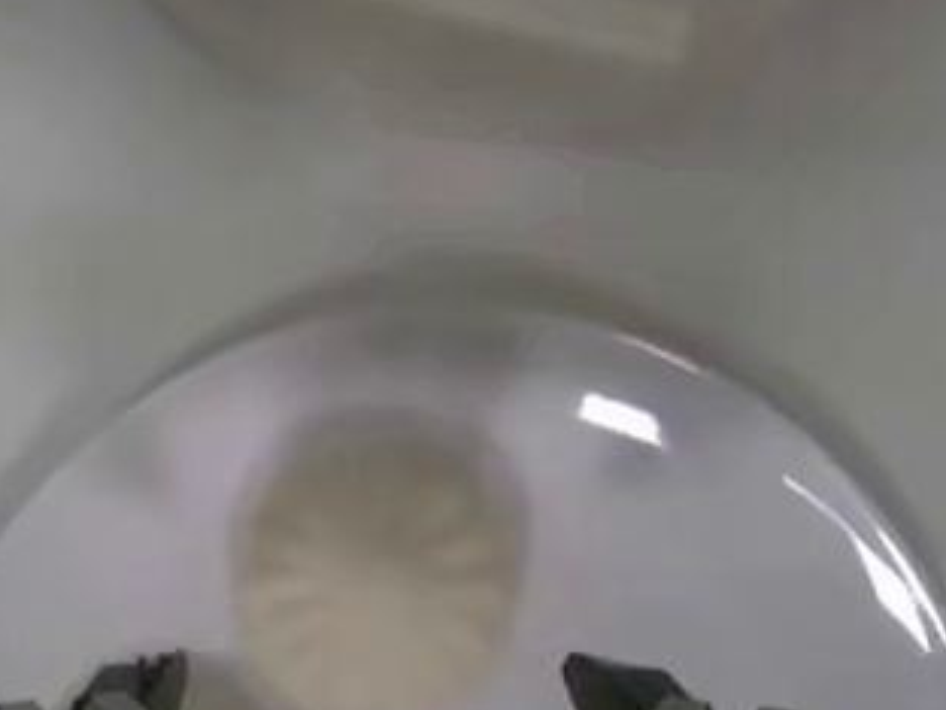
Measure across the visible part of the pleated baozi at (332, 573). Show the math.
Physical size ≈ 8.5 cm
Edge pixels: (231, 573), (519, 573)
Size in the image = 519 - 231 = 288 px
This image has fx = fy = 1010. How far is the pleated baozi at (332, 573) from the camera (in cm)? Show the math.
Distance = focal length · physical size / size in the image = 1010 · 8.5 / 288 = 29.8 cm
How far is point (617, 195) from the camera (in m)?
0.325
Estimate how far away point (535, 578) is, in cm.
29.9
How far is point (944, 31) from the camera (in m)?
0.343
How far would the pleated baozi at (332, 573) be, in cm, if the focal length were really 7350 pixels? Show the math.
Distance = focal length · physical size / size in the image = 7350 · 8.5 / 288 = 216.9 cm
